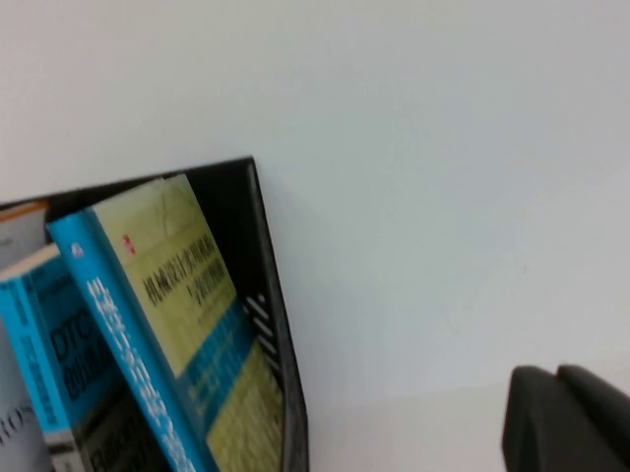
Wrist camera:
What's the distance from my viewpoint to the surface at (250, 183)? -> 21.0 inches
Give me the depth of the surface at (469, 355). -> 23.6 inches
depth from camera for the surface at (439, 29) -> 19.9 inches
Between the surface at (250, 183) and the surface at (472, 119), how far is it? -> 8.0 inches
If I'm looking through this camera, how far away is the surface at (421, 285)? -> 23.0 inches
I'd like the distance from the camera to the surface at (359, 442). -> 21.2 inches
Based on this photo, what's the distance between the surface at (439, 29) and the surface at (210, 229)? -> 10.3 inches
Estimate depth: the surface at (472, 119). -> 20.8 inches
